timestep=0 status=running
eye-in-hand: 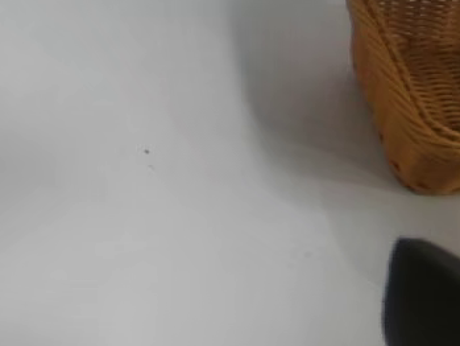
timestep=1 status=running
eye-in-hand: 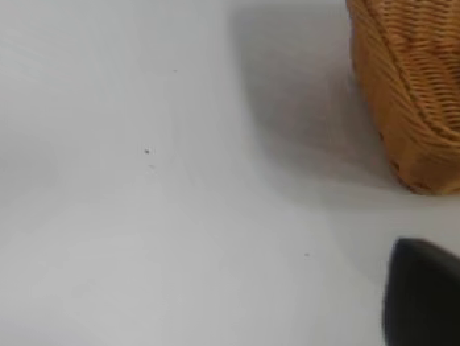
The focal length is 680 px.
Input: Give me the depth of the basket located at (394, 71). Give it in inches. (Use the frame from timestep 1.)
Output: ~16.7 inches
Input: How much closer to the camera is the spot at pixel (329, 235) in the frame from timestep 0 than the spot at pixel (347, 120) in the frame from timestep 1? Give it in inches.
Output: 2.7 inches
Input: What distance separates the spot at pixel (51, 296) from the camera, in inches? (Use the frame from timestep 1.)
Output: ~14.7 inches
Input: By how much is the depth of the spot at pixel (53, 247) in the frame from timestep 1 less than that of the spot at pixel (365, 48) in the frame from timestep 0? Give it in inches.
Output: 2.7 inches
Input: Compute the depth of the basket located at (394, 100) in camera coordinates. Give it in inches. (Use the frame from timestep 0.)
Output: ~16.6 inches
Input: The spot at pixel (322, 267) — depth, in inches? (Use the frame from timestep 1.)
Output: ~16.3 inches
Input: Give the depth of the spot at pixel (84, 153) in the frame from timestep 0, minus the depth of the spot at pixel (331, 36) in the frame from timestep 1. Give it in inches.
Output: -4.5 inches
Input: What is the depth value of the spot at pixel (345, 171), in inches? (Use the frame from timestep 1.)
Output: ~18.5 inches
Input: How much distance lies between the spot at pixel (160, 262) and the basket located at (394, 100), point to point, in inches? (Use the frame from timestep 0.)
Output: ~6.7 inches
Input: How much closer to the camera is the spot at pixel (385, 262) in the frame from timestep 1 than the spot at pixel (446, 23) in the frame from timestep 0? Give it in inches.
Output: 4.9 inches
